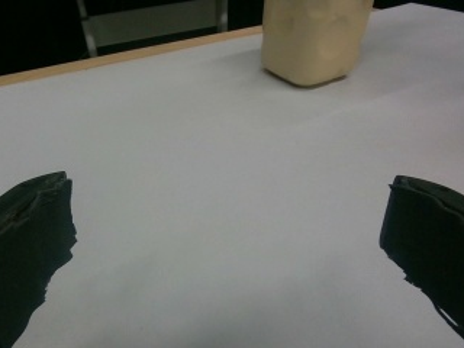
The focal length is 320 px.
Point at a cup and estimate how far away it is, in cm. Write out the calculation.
Location: (313, 39)
Endpoints: (263, 43), (360, 43)
Size in pixels = 360 − 263 = 97 px
Real size ≈ 9.7 cm
Distance = focal length × real size ÷ size in pixels = 320 × 9.7 ÷ 97 = 32.0 cm
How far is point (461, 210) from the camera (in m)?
0.067
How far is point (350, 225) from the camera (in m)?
0.189
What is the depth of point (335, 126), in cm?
27.2
